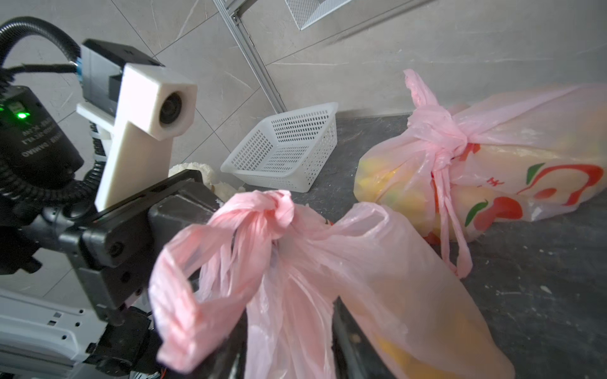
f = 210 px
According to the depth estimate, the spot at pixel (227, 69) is seventy-four centimetres from the camera.
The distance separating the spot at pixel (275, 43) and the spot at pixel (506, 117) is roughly sixty-seven centimetres.
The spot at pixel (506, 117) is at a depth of twenty-three centimetres.
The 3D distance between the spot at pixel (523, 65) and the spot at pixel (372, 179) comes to thirty-six centimetres.
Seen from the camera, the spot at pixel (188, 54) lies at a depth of sixty-five centimetres.
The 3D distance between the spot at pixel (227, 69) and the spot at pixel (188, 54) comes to thirteen centimetres.
